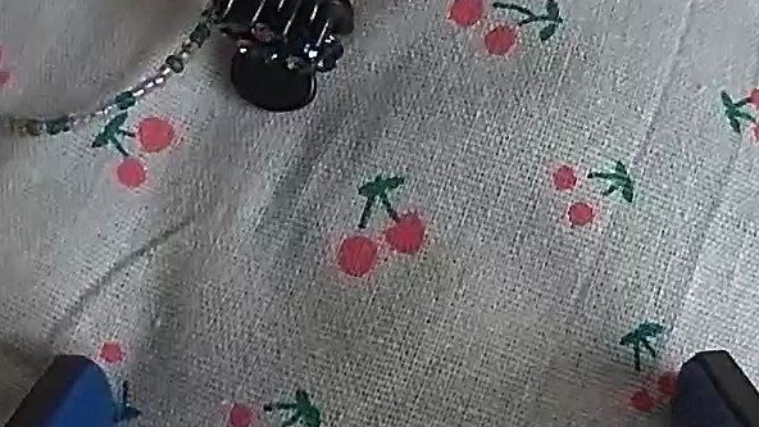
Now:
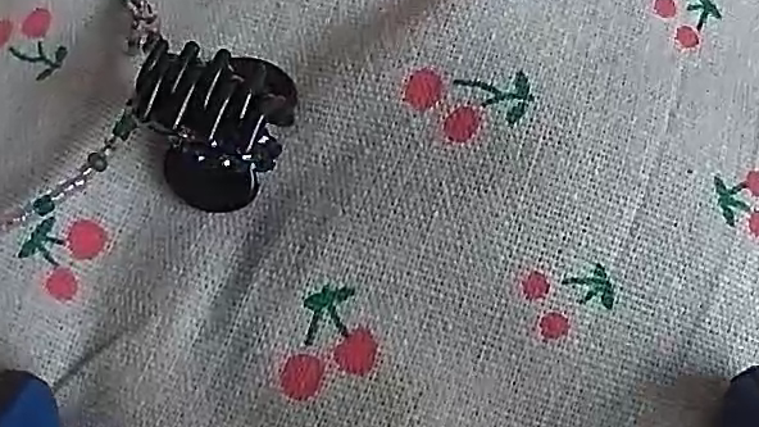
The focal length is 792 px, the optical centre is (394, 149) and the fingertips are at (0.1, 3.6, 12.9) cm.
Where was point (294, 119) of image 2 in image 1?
[352, 32]
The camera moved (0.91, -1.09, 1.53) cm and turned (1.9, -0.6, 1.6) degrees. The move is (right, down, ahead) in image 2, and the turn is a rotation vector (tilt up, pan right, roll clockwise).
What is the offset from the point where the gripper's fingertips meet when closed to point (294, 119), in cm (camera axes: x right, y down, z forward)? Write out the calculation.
Same point in image 1: (352, 32)
Lens distortion: small
With the camera's turn undone = (352, 32) rotated by (-1.9, 0.6, -1.6) degrees = (358, 60)
Disparity in x = 358 - 294 = 64 px
Pixels from centre = 358 - 394 = -36 px
Depth = (focal length * move right - pixels from centre * move ahead) / disparity = (792 * 0.91 - (-36) * 1.53) / 64 = (720.72 - (-55.08)) / 64 = 775.8 / 64 = 12.1 cm
Right of the camera = (x - centre x) * depth / focal length = (294 - 394) * 12.1 / 792 = -1.5 cm
Down from the camera = (y - centre y) * depth / focal length = (119 - 149) * 12.1 / 792 = -0.5 cm
Offset = (right, down, depth) - fingertips = (-1.5, -0.5, 12.1) - (0.1, 3.6, 12.9) = (-1.6, -4.1, -0.8) cm
Between the fingers? no
